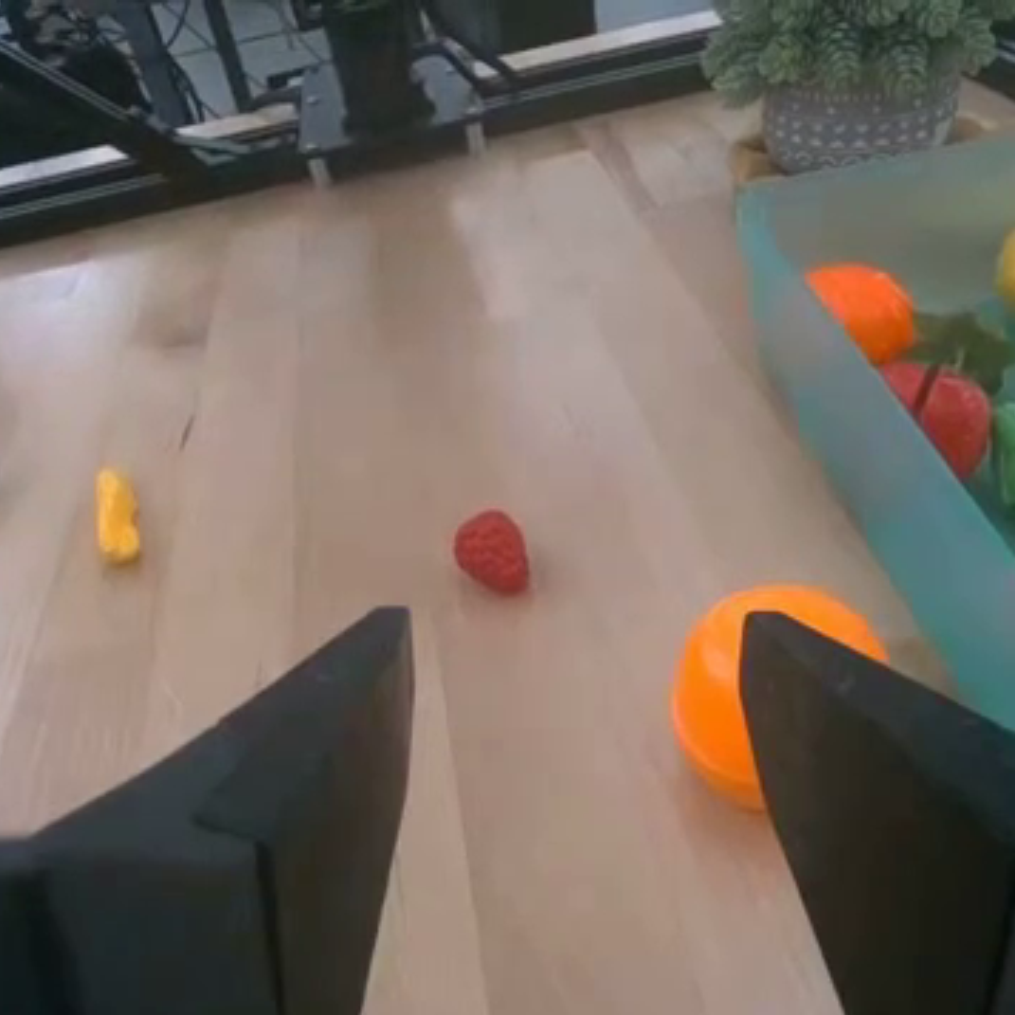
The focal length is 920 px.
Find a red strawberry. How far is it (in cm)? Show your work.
Pixel: (487, 541)
Edges: (491, 510), (491, 589)
Size in the image = 589 − 510 = 79 px
Physical size ≈ 2.7 cm
Depth = focal length × physical size ÷ size in the image = 920 × 2.7 ÷ 79 = 31.4 cm
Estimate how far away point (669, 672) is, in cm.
27.3
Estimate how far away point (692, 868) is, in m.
0.227
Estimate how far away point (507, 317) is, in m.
0.447
